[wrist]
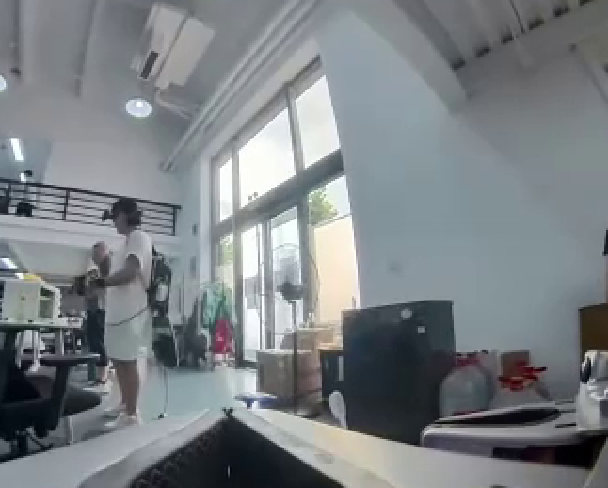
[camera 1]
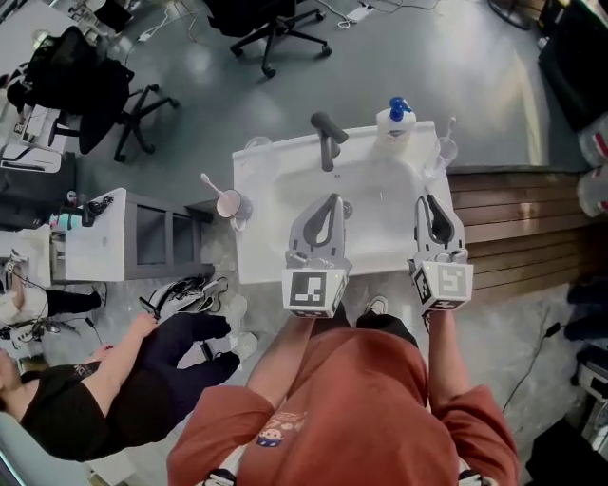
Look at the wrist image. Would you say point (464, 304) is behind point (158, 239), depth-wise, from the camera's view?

no

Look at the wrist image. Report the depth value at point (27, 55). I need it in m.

3.65 m

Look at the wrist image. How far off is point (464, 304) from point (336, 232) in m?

1.83 m

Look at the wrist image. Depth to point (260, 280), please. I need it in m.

4.56 m

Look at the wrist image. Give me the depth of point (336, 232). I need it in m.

3.73 m

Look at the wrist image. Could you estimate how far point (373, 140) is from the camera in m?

3.01 m

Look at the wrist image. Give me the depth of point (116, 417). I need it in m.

1.69 m

